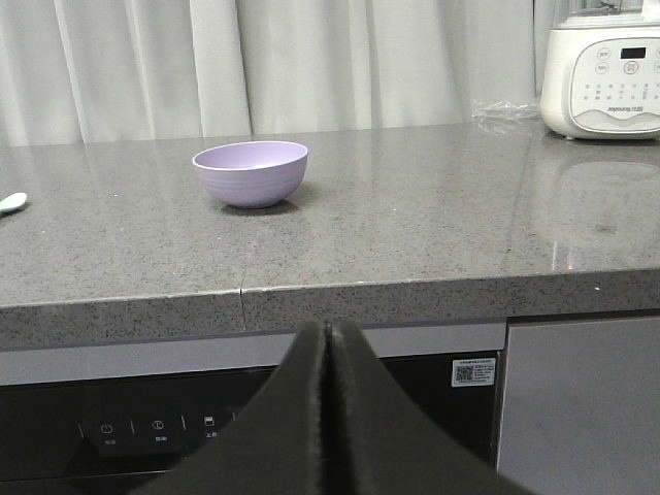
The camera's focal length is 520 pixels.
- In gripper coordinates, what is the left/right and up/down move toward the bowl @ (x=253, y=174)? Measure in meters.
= left: 0.075 / down: 0.066
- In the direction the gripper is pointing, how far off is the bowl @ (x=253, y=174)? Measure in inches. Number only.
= 16.7
